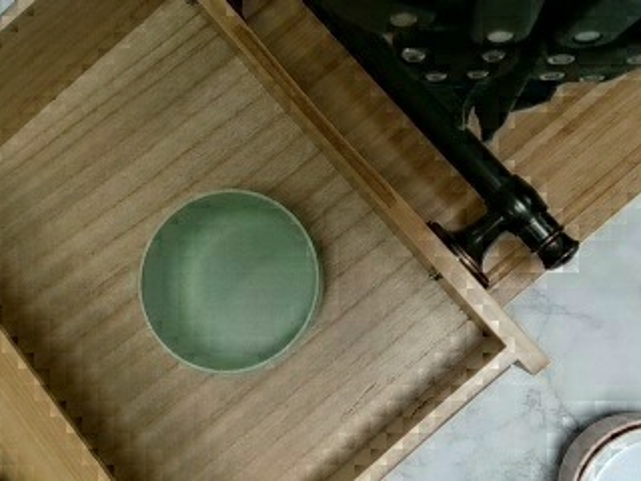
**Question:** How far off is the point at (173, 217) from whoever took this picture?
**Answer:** Approximately 39.2 cm.

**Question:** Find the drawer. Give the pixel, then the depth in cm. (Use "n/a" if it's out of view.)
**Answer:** (73, 149), 46.1 cm

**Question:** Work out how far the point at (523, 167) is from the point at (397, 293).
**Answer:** Approximately 12.6 cm.

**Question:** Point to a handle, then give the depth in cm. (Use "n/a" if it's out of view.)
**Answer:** (483, 175), 35.6 cm

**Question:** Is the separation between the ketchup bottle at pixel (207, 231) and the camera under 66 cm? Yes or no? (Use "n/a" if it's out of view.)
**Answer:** n/a

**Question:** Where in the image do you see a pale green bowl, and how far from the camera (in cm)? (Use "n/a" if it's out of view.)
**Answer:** (231, 281), 42.6 cm

